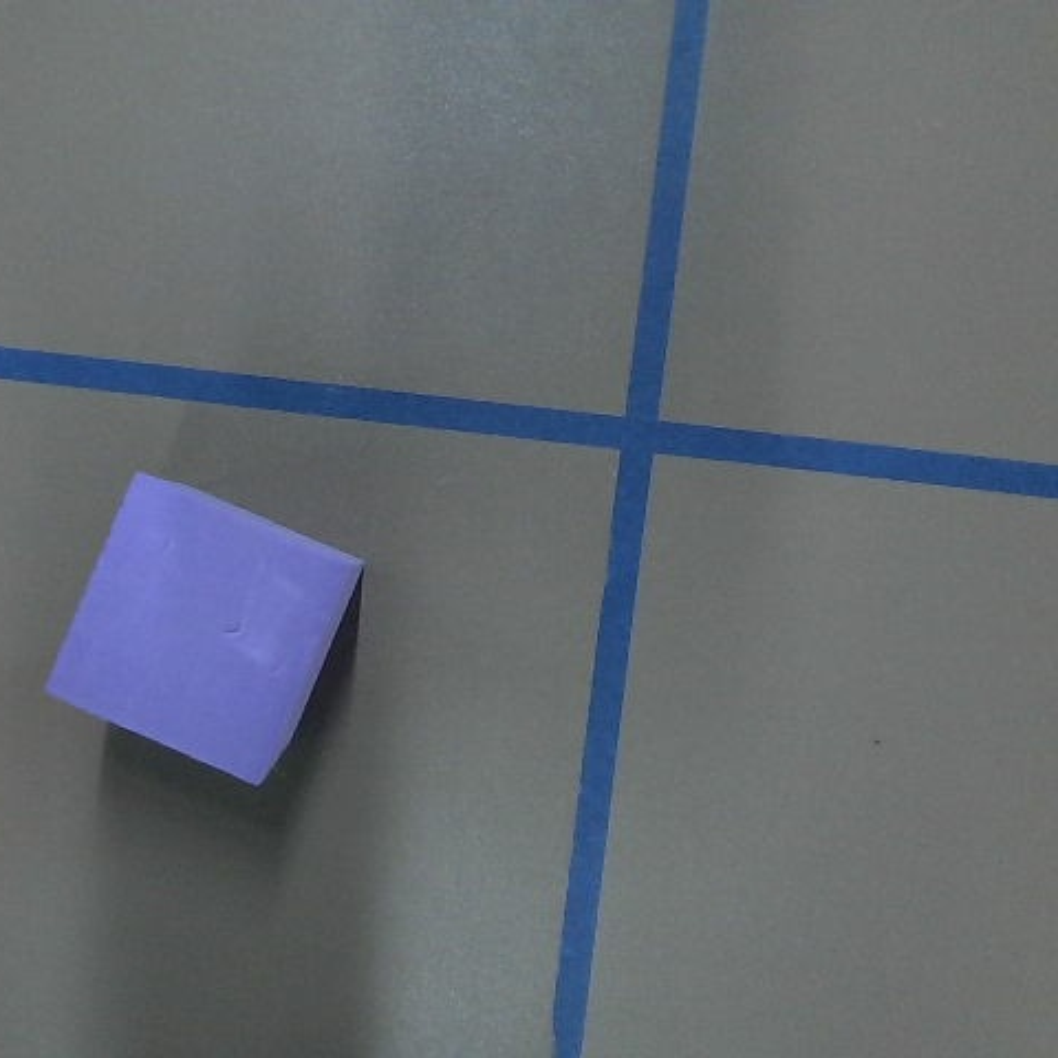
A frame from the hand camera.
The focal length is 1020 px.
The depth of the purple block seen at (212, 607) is 25.7 cm.
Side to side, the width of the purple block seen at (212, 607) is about 6.2 cm.
